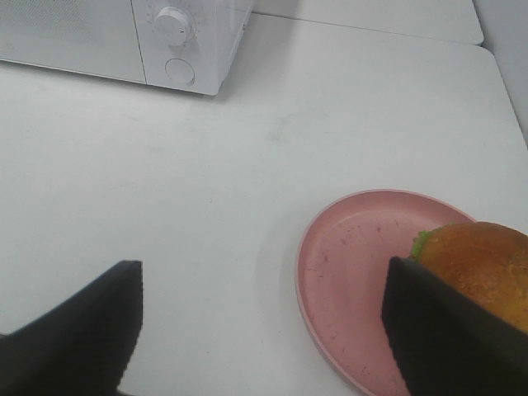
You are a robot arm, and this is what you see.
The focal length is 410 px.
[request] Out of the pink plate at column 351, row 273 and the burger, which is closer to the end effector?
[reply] the burger
